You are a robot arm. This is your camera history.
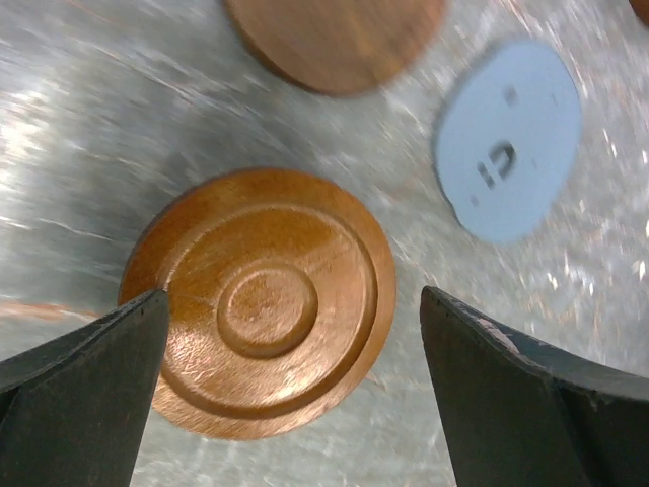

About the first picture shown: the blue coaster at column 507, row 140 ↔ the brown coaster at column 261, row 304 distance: 5.2 inches
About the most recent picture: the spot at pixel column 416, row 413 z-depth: 8.9 inches
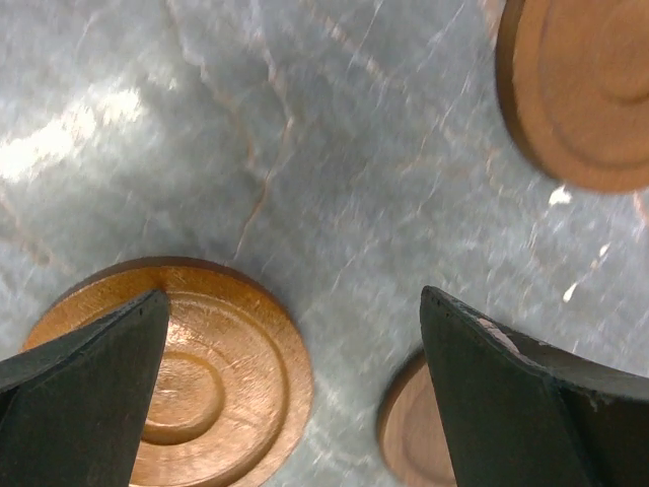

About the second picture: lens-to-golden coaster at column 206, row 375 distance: 6.4 inches
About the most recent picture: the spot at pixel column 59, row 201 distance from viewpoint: 5.5 inches
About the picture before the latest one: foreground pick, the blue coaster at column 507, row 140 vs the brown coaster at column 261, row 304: The brown coaster
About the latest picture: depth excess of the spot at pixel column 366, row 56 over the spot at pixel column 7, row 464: 3.5 inches
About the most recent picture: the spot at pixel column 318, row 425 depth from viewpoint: 7.5 inches
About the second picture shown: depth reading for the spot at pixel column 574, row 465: 2.7 inches
